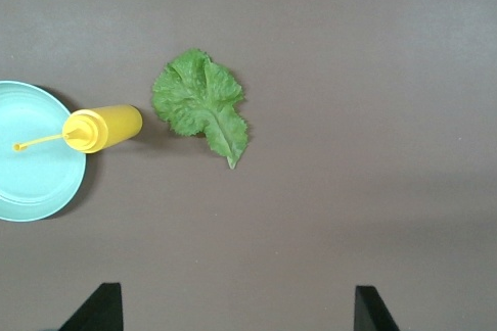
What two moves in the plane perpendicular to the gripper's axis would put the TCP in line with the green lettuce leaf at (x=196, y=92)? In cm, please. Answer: Left by 8.4 centimetres, then up by 9.5 centimetres
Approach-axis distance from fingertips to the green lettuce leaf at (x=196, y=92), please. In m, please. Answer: 0.396 metres
